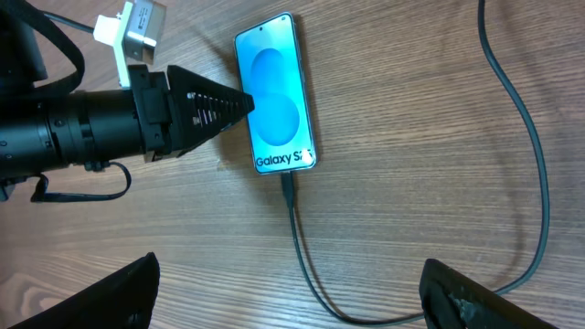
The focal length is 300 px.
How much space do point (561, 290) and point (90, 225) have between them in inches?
23.10

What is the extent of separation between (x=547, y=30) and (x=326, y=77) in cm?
15.9

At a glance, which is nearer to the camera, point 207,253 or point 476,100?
point 476,100

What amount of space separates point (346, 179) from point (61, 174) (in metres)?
0.503

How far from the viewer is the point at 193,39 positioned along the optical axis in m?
0.343

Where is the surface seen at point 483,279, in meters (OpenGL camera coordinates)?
(0.152, -0.090, -0.229)

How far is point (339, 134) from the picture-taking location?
0.891 feet

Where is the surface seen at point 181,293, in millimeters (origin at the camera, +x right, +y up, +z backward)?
(-145, -174, -394)

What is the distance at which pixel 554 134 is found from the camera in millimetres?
201

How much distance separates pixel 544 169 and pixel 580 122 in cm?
3.7

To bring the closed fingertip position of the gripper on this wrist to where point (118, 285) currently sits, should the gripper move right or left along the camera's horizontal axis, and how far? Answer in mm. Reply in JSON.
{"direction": "left", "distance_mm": 42}

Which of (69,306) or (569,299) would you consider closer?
(69,306)

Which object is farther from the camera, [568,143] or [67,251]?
[67,251]

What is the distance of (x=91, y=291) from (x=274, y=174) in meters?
0.242

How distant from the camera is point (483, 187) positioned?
0.734ft

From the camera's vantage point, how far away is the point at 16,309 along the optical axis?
2.150 ft

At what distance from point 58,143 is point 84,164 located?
0.024m

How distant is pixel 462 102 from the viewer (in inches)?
8.84

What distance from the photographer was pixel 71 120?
200 mm

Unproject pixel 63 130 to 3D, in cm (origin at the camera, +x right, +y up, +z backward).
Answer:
(-15.3, 2.3, -19.9)

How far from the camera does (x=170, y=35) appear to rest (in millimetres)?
358

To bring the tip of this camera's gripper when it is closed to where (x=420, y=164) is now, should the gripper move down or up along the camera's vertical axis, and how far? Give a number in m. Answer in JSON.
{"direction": "up", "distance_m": 0.035}

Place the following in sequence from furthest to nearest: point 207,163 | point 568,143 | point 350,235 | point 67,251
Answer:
point 67,251 > point 207,163 > point 350,235 > point 568,143

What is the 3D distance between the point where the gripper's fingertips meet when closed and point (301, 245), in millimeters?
214

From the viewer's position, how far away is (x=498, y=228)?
0.728 feet

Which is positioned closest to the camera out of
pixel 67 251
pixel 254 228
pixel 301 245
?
pixel 301 245

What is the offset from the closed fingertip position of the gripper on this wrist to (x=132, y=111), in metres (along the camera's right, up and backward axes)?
(-0.114, 0.073, -0.121)
